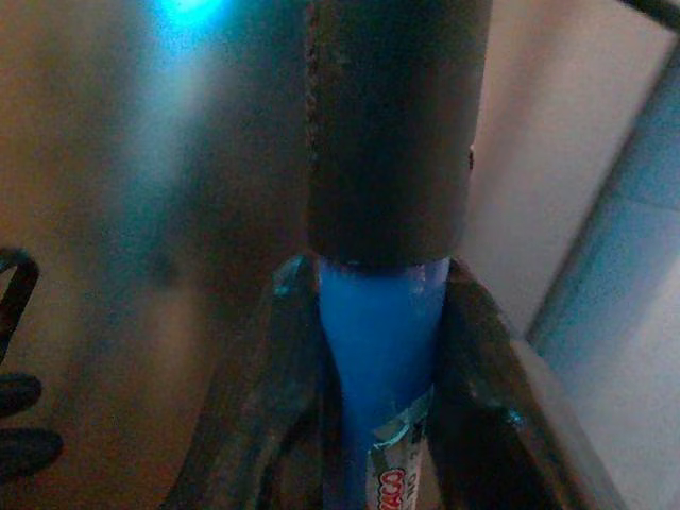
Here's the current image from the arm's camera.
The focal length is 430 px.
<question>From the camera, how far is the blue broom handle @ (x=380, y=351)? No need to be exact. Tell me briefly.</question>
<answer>It's about 0.07 m away.</answer>
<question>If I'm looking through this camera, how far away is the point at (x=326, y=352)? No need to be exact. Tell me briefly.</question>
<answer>It's about 0.07 m away.</answer>
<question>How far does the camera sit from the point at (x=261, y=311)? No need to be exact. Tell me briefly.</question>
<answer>Its depth is about 0.07 m.</answer>
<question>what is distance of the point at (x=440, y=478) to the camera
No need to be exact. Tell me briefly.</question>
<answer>The camera is 0.07 m from the point at (x=440, y=478).</answer>
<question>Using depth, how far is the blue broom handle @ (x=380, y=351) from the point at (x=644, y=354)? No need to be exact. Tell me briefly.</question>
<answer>Roughly 0.39 m in a straight line.</answer>
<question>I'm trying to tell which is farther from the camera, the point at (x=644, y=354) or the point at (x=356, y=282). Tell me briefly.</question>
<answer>It would be the point at (x=644, y=354).</answer>
